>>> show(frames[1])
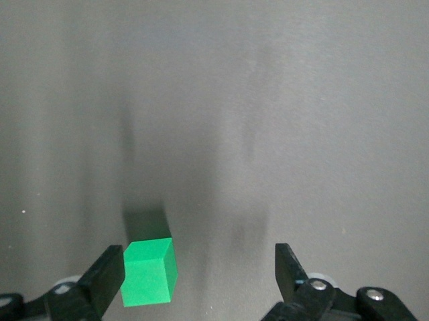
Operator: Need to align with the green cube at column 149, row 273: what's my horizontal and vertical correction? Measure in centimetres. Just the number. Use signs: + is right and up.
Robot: -3.8, -1.8
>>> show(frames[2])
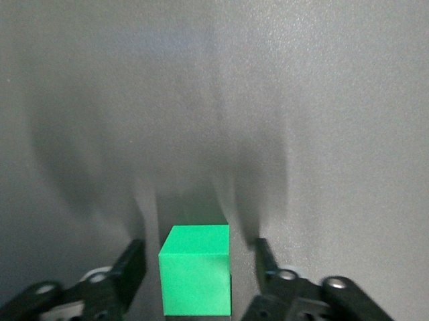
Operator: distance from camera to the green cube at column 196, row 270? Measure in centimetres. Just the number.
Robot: 12.5
